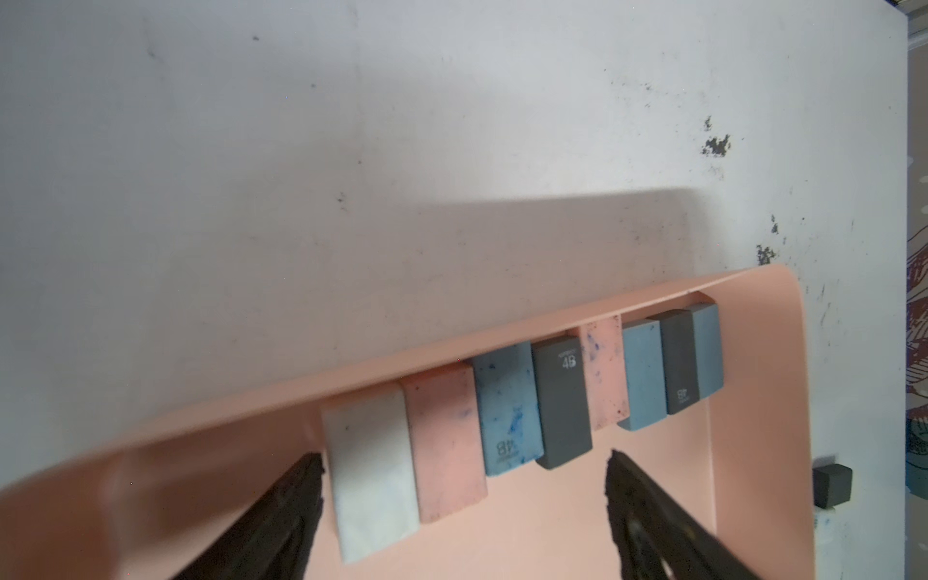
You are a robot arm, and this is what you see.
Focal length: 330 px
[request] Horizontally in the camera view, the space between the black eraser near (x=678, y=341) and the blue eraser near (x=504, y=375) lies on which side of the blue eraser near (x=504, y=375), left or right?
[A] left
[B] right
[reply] B
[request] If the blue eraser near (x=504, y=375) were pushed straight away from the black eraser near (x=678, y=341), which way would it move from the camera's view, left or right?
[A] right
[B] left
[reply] B
